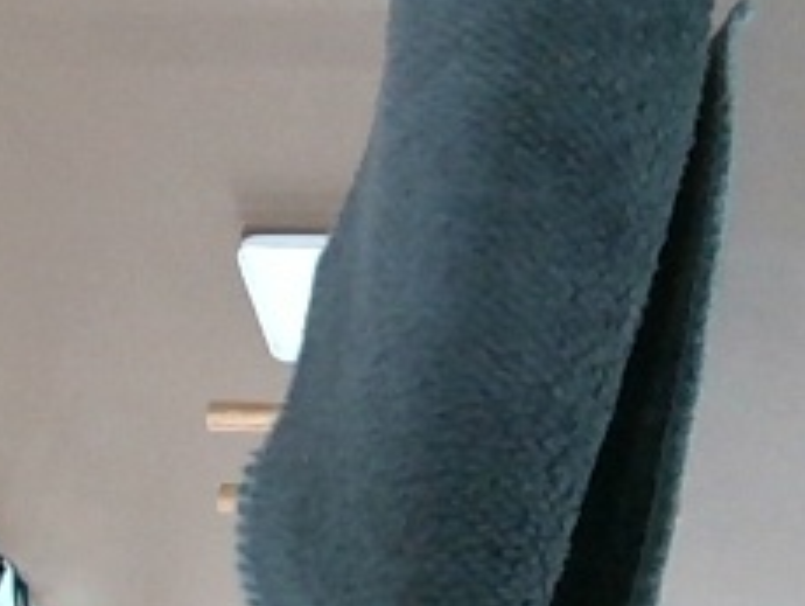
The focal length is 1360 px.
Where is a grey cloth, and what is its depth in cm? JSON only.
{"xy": [460, 485], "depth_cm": 15.3}
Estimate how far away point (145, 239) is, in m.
0.73
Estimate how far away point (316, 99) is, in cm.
64.3
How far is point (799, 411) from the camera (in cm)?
81.5
